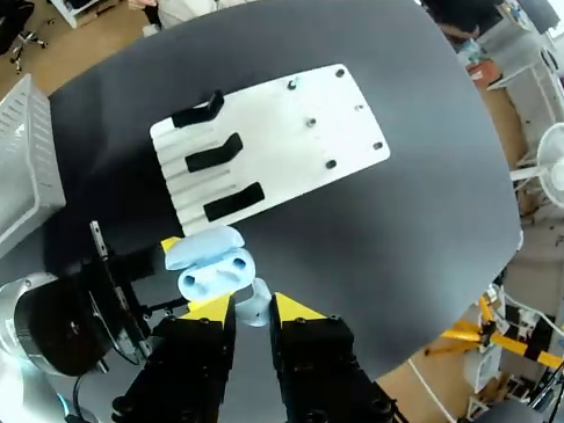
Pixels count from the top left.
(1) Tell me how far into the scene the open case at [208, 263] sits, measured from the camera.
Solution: 0.142 m.
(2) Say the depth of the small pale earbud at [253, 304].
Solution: 0.124 m.
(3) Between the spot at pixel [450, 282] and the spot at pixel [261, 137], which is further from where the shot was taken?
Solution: The spot at pixel [450, 282].
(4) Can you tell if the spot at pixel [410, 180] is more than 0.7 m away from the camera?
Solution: No.
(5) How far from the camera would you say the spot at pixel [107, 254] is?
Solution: 0.155 m.
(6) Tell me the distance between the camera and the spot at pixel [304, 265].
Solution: 0.306 m.
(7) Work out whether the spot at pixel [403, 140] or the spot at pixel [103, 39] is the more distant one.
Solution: The spot at pixel [103, 39].
